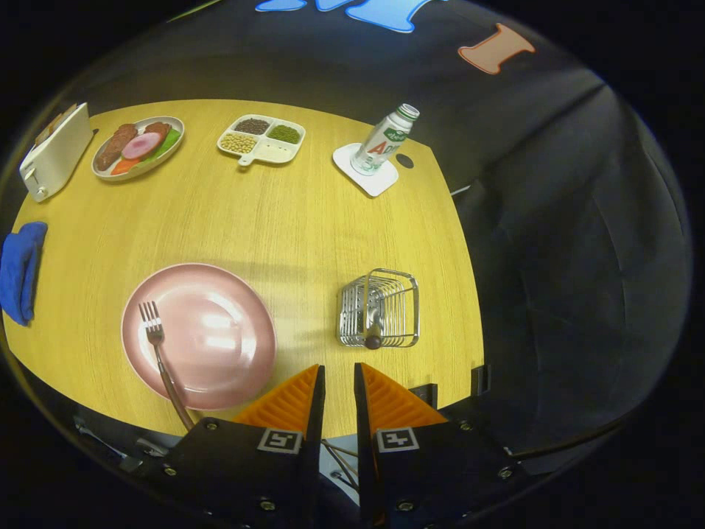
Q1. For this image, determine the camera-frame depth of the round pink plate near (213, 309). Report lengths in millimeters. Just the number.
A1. 270

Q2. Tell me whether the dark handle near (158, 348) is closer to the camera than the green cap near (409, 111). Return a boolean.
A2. True

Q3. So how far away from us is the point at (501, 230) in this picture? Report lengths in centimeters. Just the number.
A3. 70.1

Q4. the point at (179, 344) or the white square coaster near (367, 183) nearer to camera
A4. point at (179, 344)

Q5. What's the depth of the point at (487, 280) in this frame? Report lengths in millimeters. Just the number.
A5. 763

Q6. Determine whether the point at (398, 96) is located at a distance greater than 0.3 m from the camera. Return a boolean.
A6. True

